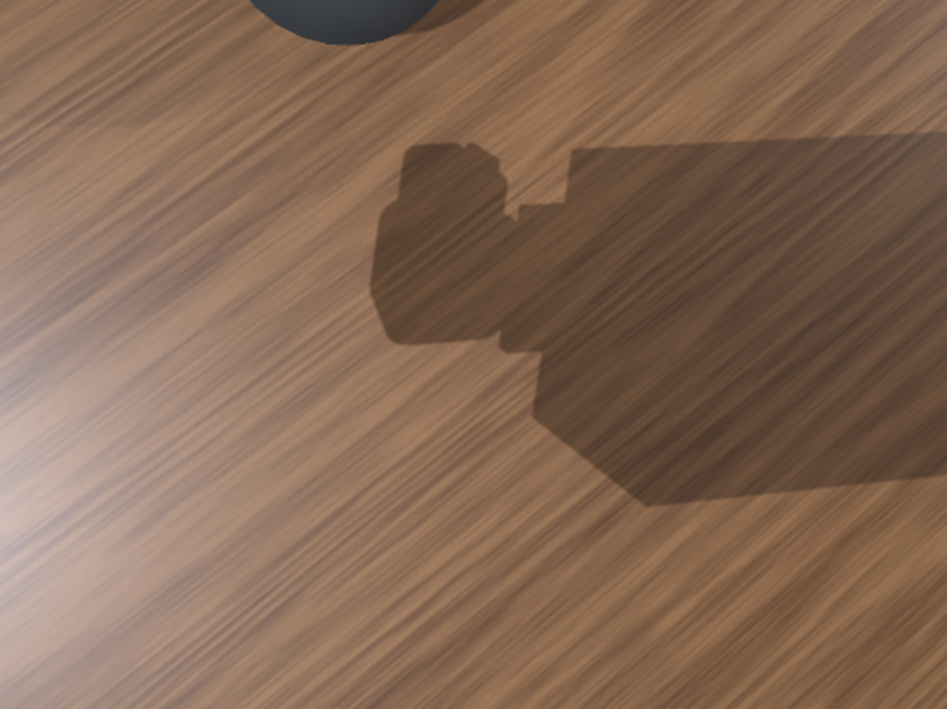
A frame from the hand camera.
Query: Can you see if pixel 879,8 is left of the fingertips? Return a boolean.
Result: False
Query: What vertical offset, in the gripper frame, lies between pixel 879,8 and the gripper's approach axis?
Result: Up: 0.1 inches
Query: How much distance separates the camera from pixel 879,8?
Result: Approx. 8.4 inches
